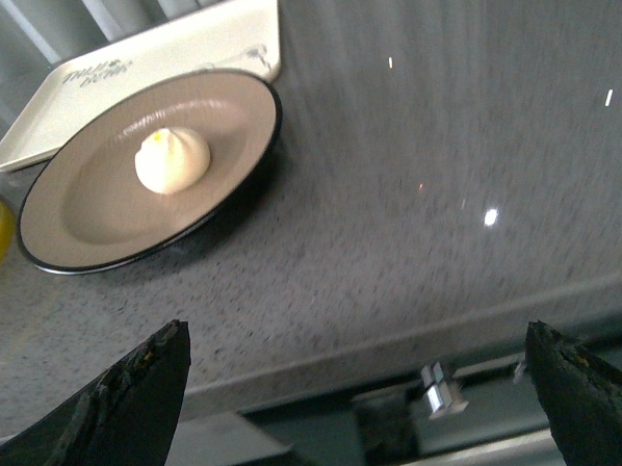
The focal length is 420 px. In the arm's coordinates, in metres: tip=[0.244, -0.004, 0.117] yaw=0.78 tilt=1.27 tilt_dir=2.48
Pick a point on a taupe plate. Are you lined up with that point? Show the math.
Taupe plate: at (89, 218)
Going straight down, the gripper lands at: (427, 451)
Error right in the picture ≈ -0.231 m
Error up in the picture ≈ 0.179 m
Picture right, in the arm's axes = (cos(yaw), sin(yaw)) = (cos(0.78), sin(0.78)) = (0.711, 0.703)
Picture up, in the arm's axes = (-sin(yaw), cos(yaw)) = (-0.703, 0.711)
Move = error right × picture right + error up × picture up = -0.231 × (0.711, 0.703) + 0.179 × (-0.703, 0.711) = (-0.290, -0.035) m
New position = tip + move = (0.244, -0.004) + (-0.290, -0.035) = (-0.046, -0.039) m
Distance to move = √((-0.290)² + (-0.035)²) = 0.292 m
Lined up (within 0.02 m)? 0.292 ≥ 0.02, so no
